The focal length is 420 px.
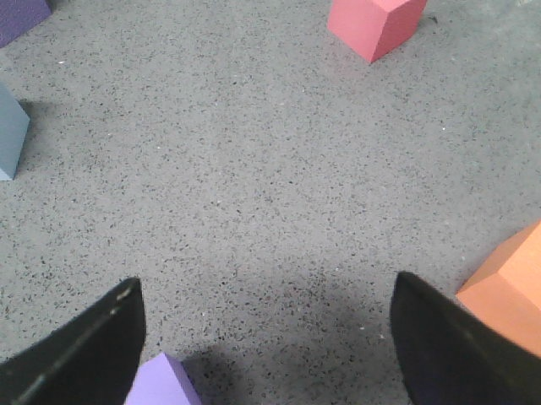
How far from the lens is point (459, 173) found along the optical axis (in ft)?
1.151

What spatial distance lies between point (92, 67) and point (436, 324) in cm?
38.3

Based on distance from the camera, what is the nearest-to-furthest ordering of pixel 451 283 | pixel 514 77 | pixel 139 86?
1. pixel 451 283
2. pixel 139 86
3. pixel 514 77

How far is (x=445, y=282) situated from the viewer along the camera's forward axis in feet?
1.010

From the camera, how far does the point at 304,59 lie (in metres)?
0.401

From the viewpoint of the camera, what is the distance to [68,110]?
0.362m

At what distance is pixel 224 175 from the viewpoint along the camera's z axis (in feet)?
1.116

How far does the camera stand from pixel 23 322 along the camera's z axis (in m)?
0.283

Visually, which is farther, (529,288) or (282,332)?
(282,332)

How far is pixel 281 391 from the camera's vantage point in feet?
0.887

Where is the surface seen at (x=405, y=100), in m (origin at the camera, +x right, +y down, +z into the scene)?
(0.126, -0.084, 0.384)

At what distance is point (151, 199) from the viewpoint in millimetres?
328

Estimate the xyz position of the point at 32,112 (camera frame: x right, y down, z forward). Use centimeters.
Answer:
(-20.2, -6.9, 36.0)

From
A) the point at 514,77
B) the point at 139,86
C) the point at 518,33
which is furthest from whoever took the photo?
the point at 518,33

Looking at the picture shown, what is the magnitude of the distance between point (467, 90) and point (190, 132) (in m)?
0.259

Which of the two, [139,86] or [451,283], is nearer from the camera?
[451,283]

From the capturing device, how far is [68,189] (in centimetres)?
32.9

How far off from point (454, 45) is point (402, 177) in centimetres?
16.8

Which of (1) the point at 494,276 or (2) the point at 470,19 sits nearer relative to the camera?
(1) the point at 494,276

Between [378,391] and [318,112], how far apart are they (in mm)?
227

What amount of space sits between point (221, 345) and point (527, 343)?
19.6 centimetres

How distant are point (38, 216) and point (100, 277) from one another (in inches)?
2.80

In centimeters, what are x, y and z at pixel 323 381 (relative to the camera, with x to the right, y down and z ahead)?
(3.6, 12.4, 27.4)
